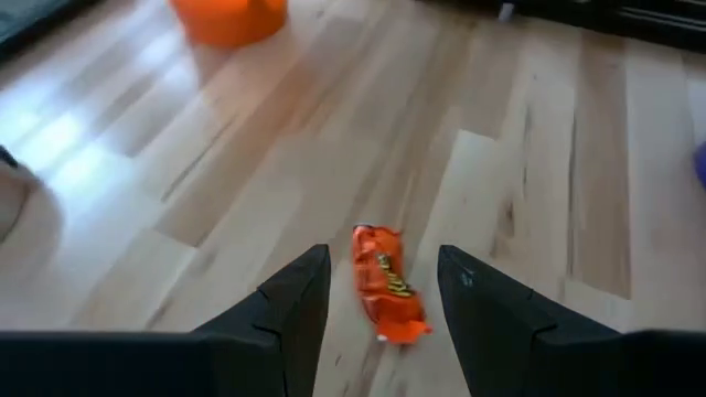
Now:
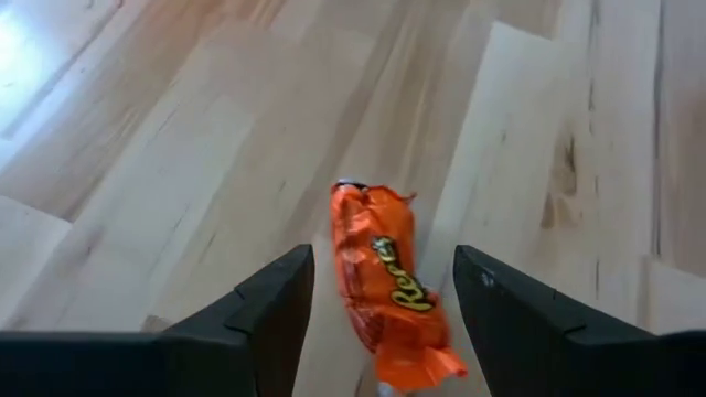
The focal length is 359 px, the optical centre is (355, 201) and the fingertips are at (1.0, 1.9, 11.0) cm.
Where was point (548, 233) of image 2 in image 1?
[495, 261]
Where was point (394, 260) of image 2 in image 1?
[389, 267]
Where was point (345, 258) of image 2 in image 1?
[360, 268]
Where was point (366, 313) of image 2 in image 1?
[372, 299]
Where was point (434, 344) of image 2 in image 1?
[414, 318]
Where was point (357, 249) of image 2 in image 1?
[367, 262]
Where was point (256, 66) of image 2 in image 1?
[307, 159]
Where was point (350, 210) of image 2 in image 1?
[363, 240]
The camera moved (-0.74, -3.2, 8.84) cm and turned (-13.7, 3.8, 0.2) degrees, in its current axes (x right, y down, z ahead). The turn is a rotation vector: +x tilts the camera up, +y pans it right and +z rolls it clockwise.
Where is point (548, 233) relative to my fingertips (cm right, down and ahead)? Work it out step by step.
Match in image 1: (495, 261)
Lens distortion: small
Corrected for the turn = (495, 261) rotated by (13.7, -3.8, -0.2) degrees = (467, 174)
Parallax in x = 467 - 548 = -81 px
Pixels from centre = 467 - 355 = 112 px
Depth = (focal length * move right - pixels from centre * move ahead) / parallax = (359 * (-0.74) - 112 * 8.84) / (-81) = (-265.66 - 990.08) / (-81) = -1255.74 / (-81) = 15.5 cm
Right of the camera = (x - centre x) * depth / focal length = (548 - 355) * 15.5 / 359 = 8.3 cm
Down from the camera = (y - centre y) * depth / focal length = (233 - 201) * 15.5 / 359 = 1.4 cm
Offset = (right, down, depth) - fingertips = (8.3, 1.4, 15.5) - (1.0, 1.9, 11.0) = (7.3, -0.5, 4.5) cm
Would closing now pinch that exact spot? no
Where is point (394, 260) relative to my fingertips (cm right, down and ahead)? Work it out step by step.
Match in image 1: (389, 267)
Lens distortion: small
Corrected for the turn = (389, 267) rotated by (13.7, -3.8, -0.2) degrees = (365, 180)
Parallax in y = 180 - 260 = -80 px
Pixels from centre = 180 - 201 = -21 px
Depth = (focal length * move down - pixels from centre * move ahead) / parallax = (359 * (-3.2) - (-21) * 8.84) / (-80) = (-1148.8 - (-185.64)) / (-80) = -963.16 / (-80) = 12.0 cm
Right of the camera = (x - centre x) * depth / focal length = (394 - 355) * 12.0 / 359 = 1.3 cm
Down from the camera = (y - centre y) * depth / focal length = (260 - 201) * 12.0 / 359 = 2.0 cm
Offset = (right, down, depth) - fingertips = (1.3, 2.0, 12.0) - (1.0, 1.9, 11.0) = (0.3, 0.1, 1.0) cm
Would closing now pinch that exact spot? maybe
